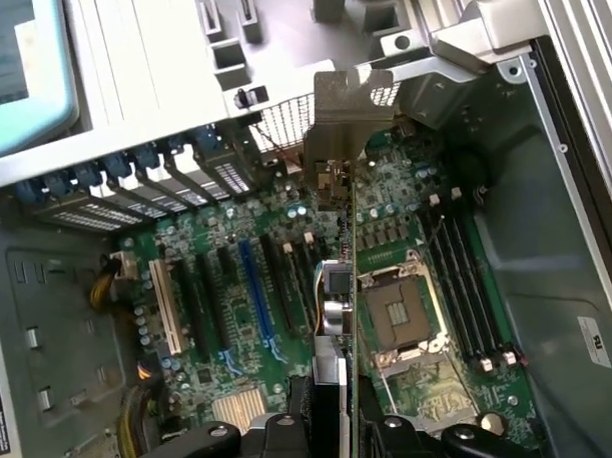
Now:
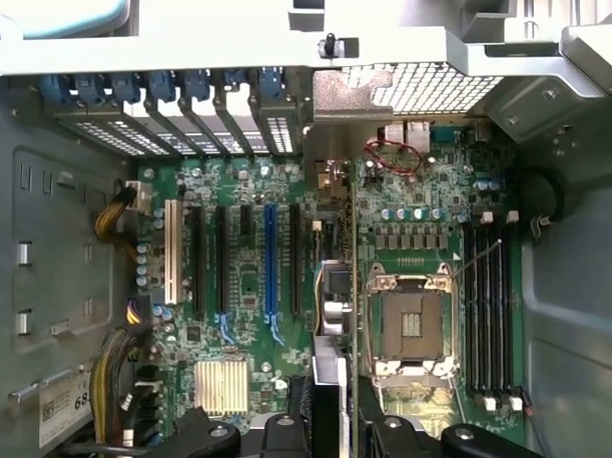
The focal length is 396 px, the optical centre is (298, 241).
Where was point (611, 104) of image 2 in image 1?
[488, 81]
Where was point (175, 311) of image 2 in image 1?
[183, 359]
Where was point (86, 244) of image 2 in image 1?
[86, 318]
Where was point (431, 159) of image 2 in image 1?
[371, 163]
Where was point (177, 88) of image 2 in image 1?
[131, 163]
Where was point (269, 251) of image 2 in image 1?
[253, 282]
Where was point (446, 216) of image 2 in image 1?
[399, 208]
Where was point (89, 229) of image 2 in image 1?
[86, 304]
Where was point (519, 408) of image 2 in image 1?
[514, 361]
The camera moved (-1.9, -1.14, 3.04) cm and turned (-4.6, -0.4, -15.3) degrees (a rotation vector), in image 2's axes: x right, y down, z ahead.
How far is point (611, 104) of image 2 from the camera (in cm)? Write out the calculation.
In image 1: (488, 81)
Lens distortion: small
Without the rotation = (488, 81) rotated by (4.6, 0.4, 15.3) degrees = (538, 102)
Parallax in x = 538 - 611 = -73 px
Pixels from centre = 538 - 298 = 240 px
Depth = (focal length * move right - pixels from centre * move ahead) / parallax = (396 * (-1.9) - 240 * 3.04) / (-73) = (-752.4 - 729.6) / (-73) = -1482 / (-73) = 20.3 cm
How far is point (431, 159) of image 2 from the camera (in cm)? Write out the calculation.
In image 1: (371, 163)
Lens distortion: small
Without the rotation = (371, 163) rotated by (4.6, 0.4, 15.3) degrees = (398, 153)
Parallax in x = 398 - 431 = -33 px
Pixels from centre = 398 - 298 = 100 px
Depth = (focal length * move right - pixels from centre * move ahead) / parallax = (396 * (-1.9) - 100 * 3.04) / (-33) = (-752.4 - 304) / (-33) = -1056.4 / (-33) = 32.0 cm
